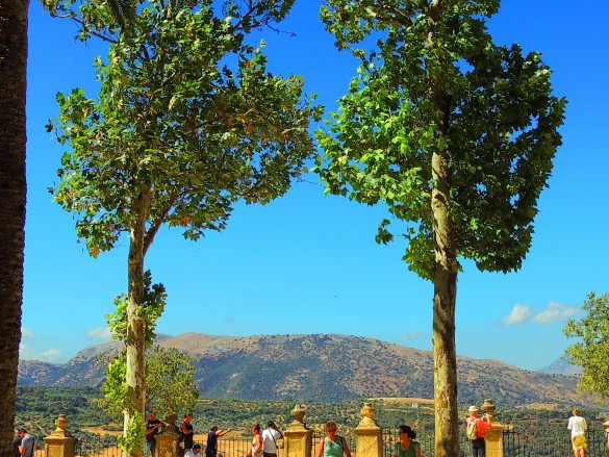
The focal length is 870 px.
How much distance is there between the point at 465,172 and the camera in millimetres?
12602

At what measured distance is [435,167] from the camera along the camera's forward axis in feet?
42.0

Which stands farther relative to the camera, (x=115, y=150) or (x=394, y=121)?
(x=115, y=150)

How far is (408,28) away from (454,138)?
1.83 metres

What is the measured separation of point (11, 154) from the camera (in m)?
9.02

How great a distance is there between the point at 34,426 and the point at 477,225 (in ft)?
145

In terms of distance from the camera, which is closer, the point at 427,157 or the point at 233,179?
the point at 427,157

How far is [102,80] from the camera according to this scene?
1689cm

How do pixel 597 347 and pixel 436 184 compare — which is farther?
pixel 597 347

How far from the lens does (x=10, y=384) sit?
884cm

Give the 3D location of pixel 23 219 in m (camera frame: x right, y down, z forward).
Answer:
(-2.84, -0.10, 9.10)

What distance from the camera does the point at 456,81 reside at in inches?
483

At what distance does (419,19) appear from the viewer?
41.7 ft

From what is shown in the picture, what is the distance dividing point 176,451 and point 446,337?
1541cm

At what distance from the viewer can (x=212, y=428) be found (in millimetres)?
25691

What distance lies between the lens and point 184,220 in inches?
742

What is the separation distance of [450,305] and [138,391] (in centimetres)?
669

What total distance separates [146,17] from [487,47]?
24.6 feet

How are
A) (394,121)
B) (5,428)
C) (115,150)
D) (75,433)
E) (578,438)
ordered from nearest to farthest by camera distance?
(5,428) < (394,121) < (115,150) < (578,438) < (75,433)

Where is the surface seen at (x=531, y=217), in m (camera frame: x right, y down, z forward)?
(3.40, -0.17, 12.71)

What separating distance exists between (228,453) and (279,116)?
34.3 m

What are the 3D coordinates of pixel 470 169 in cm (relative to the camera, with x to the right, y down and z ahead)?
(240, -86, 1238)

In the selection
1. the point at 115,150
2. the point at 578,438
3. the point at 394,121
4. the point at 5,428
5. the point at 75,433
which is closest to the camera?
the point at 5,428
